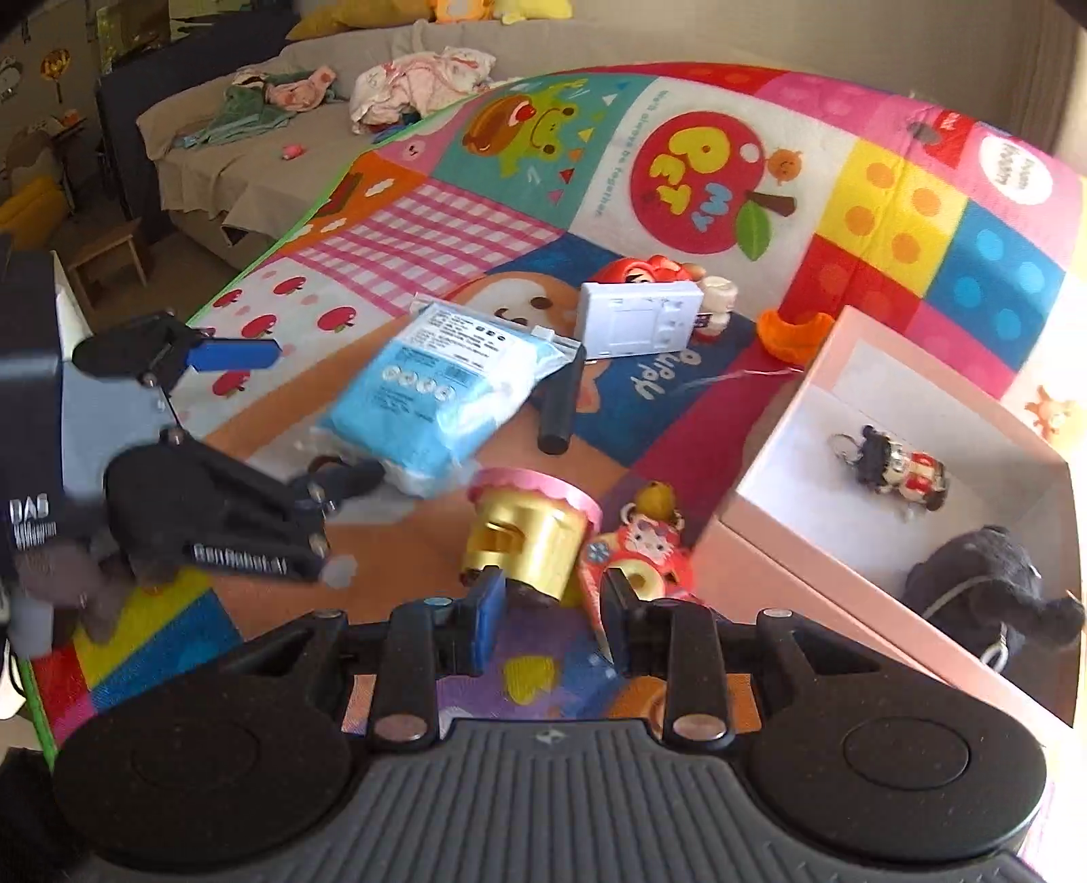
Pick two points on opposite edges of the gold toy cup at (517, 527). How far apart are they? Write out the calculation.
Actual size ≈ 4.3 cm
Edge pixels: (474, 517), (583, 544)
Size in pixels = √((583 - 474)² + (544 - 517)²) = 112 px
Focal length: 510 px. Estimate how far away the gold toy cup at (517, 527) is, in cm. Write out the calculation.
Distance from the camera = focal length × actual size / size in pixels = 510 × 4.3 / 112 = 19.6 cm
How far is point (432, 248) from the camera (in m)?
0.414
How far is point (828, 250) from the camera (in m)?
0.323
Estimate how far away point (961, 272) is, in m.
0.262
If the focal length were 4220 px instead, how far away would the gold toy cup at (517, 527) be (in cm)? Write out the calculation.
Distance from the camera = focal length × actual size / size in pixels = 4220 × 4.3 / 112 = 162.0 cm
